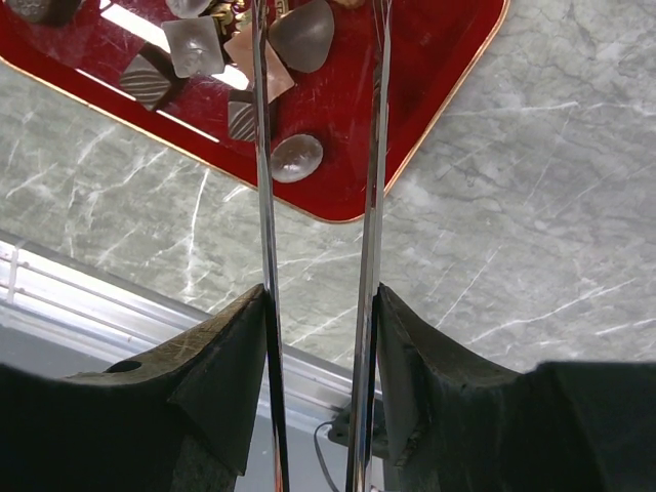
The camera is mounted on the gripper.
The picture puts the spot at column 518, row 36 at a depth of 216 millimeters.
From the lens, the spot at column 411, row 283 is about 307 millimeters away.
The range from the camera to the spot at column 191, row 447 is 71 millimeters.
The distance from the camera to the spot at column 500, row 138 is 246 millimeters.
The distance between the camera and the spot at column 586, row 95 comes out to 231 millimeters.
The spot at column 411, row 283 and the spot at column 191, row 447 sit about 250 millimeters from each other.
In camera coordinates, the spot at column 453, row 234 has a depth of 283 millimeters.
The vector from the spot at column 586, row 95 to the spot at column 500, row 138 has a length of 51 millimeters.
